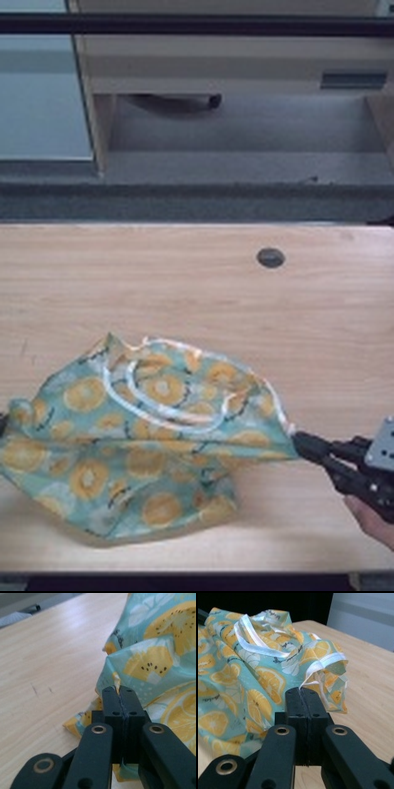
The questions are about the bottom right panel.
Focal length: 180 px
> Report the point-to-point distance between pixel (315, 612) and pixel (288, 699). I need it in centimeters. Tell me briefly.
Around 165.1 cm.
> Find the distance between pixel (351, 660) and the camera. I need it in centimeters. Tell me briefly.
It's about 48.9 cm away.
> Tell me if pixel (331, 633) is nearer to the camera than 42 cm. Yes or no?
No
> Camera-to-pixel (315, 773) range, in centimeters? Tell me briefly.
Around 22.7 cm.
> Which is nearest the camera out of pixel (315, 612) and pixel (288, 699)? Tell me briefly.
Pixel (288, 699) is nearer the lens.
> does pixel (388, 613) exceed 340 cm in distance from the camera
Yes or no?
No
